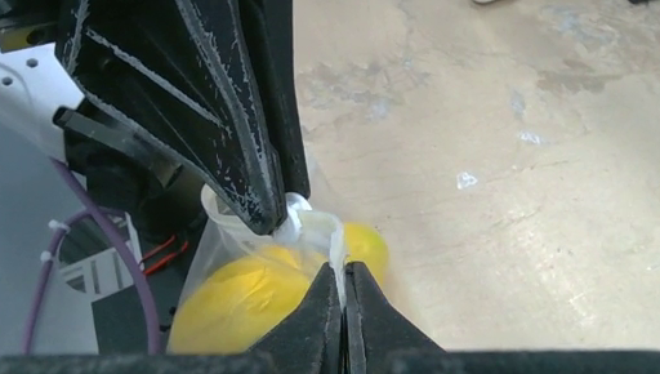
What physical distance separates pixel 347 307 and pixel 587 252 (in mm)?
348

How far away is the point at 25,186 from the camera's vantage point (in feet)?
1.710

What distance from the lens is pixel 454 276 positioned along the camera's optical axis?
16.14 inches

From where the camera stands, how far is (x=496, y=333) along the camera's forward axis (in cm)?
38.2

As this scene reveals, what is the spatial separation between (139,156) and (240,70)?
0.723 feet

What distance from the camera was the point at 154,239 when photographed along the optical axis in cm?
44.9

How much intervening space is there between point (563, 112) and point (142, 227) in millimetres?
362

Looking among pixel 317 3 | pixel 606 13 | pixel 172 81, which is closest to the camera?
pixel 172 81

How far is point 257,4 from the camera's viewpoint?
0.158 metres

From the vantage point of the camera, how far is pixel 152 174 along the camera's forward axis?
14.13 inches

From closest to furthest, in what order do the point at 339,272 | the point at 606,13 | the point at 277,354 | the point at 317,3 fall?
the point at 277,354 < the point at 339,272 < the point at 606,13 < the point at 317,3

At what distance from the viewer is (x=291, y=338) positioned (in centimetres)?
9.1

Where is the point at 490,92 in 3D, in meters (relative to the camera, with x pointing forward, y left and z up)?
(0.501, -0.146, 0.086)

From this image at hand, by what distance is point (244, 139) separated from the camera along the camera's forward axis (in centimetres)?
16.0

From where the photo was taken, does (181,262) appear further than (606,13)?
No

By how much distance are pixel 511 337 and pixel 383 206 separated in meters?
0.140

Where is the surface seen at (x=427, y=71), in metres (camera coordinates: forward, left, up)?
(0.527, -0.093, 0.110)

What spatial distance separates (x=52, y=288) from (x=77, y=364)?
1.554 ft

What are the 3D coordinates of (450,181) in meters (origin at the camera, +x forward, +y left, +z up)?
(0.456, -0.099, 0.005)

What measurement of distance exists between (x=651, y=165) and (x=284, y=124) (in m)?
0.375

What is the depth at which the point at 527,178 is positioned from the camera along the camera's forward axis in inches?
17.50

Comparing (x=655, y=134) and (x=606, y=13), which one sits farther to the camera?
(x=606, y=13)

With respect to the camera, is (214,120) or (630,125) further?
(630,125)
